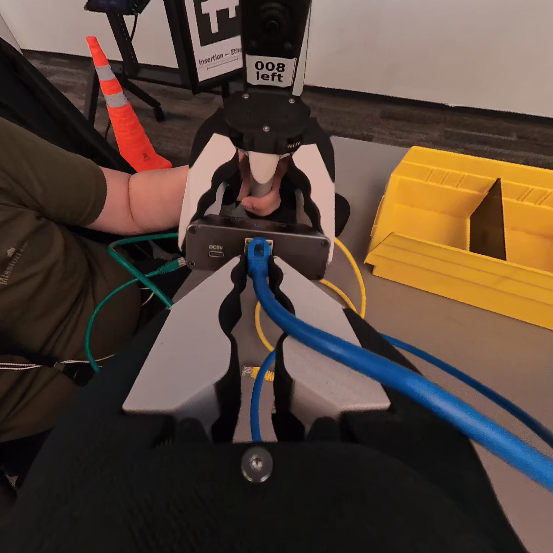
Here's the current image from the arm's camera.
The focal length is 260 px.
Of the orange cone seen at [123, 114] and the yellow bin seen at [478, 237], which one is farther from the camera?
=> The orange cone sits farther back.
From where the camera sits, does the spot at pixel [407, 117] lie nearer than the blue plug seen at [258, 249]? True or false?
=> false
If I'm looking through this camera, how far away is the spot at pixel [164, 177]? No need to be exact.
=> That's 38 cm.
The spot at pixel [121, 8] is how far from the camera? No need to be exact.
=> Looks like 118 cm.
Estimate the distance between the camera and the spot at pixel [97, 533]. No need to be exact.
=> Close to 4 cm.
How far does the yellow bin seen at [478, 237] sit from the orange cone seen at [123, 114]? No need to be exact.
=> Straight line: 181 cm.
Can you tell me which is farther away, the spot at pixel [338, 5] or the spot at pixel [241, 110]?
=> That would be the spot at pixel [338, 5].
